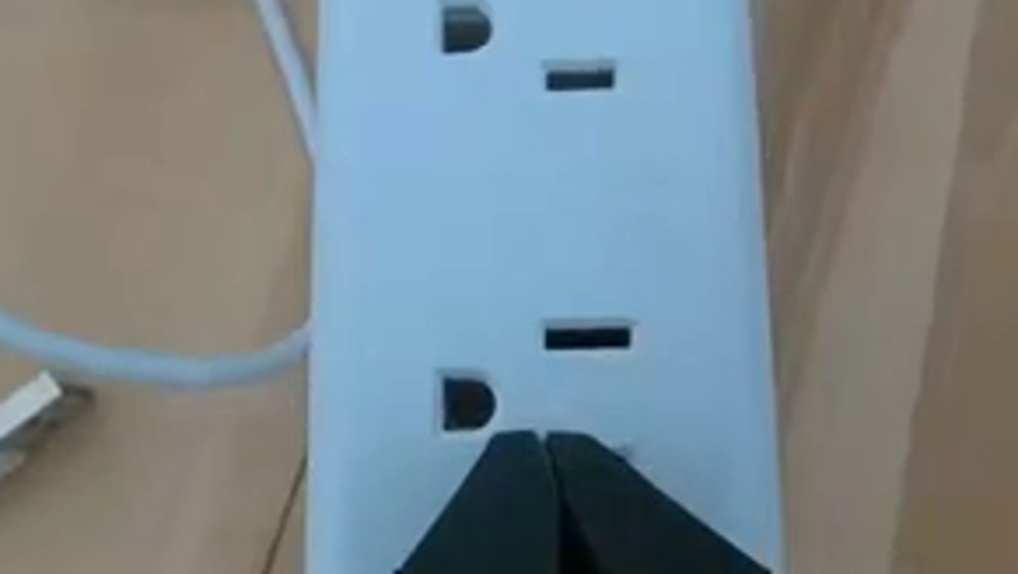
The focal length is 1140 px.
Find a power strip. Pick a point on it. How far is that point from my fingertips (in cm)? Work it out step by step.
Where the fingertips would meet: pixel (544, 491), depth ≈ 11.0 cm
Power strip: pixel (536, 183), depth ≈ 11.6 cm
Forward = object depth − fingertip depth = 11.6 − 11.0 = 0.6 cm
Right of the fingertips ≈ 0.0 cm
Down from the fingertips ≈ -3.0 cm
Distance = √(forward² + right² + down²) = √(0.6² + 0.0² + (-3.0)²) = 3.1 cm
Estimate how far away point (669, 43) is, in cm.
11.8
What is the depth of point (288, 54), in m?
0.15
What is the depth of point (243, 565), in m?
0.14
